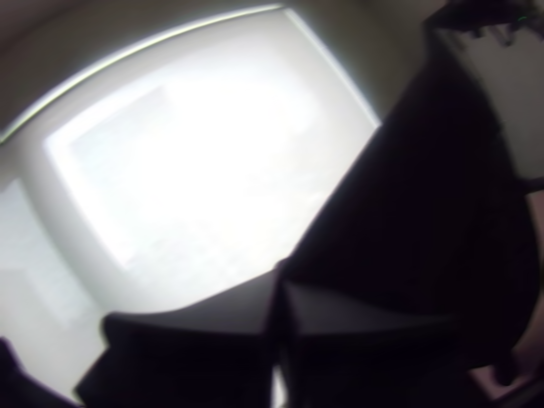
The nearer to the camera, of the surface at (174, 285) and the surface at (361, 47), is the surface at (174, 285).
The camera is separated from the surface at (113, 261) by sixty-two centimetres.
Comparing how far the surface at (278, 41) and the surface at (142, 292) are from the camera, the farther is the surface at (278, 41).
